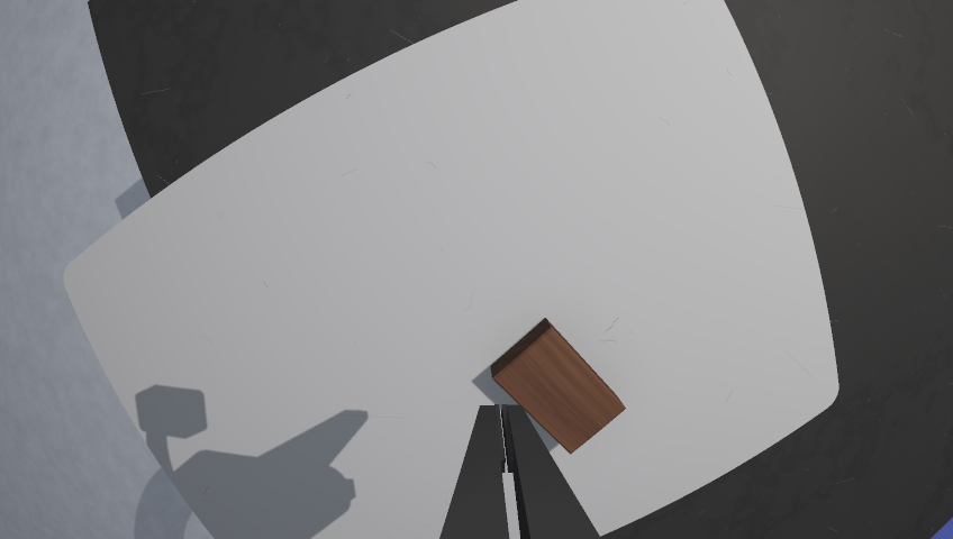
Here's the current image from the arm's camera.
**From the tips of the fingers, how far forward along the approach axis is the block? (in centimetres) Roughly is fine. Use a full sentence.**
The approach depth from the fingertips to the block is about 12 centimeters.

**Please tell me the depth of the spot at 155,439 as seen from the camera. (in centimetres) Roughly is fine. Use a full sentence.**
The spot at 155,439 is at a depth of 31 centimeters.

**Say the move that gets the fingers lined up with the spot at 828,10. (in centimetres) Roughly is fine. Use a full sentence.**
The in-plane displacement between the gripper axis and the spot at 828,10 amounts to 27 centimeters right and 23 centimeters up.

**Alignment to the spot at 155,439, two components please: lateral and vertical. (in centimetres) Roughly is fine. Use a full sentence.**
The lateral and vertical move bringing the gripper in line with the spot at 155,439 is 27 centimeters left and 12 centimeters down.

